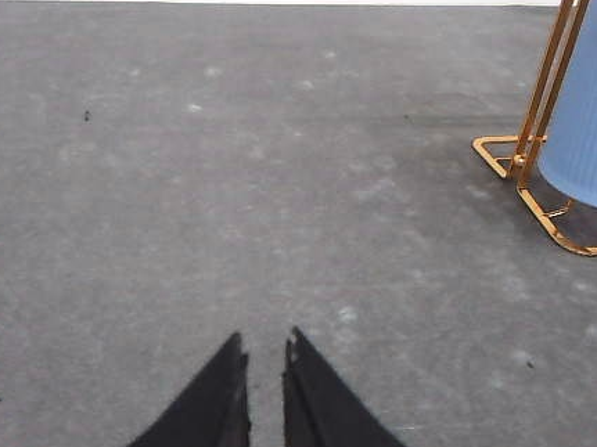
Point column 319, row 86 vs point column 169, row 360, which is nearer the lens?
Point column 169, row 360.
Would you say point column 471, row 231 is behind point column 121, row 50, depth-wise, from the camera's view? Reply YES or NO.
NO.
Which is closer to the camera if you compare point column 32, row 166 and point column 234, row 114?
Point column 32, row 166.
